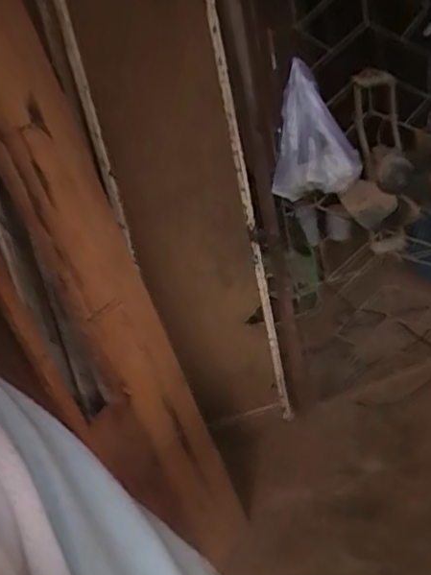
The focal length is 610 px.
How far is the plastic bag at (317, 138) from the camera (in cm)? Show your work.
Edge pixels: (300, 59), (282, 198)
True span ≈ 41.7 cm
Span in pixels = √((300 − 282)² + (198 − 59)²) = 140 px
Depth = focal length × true span ÷ span in pixels = 610 × 41.7 ÷ 140 = 181.7 cm
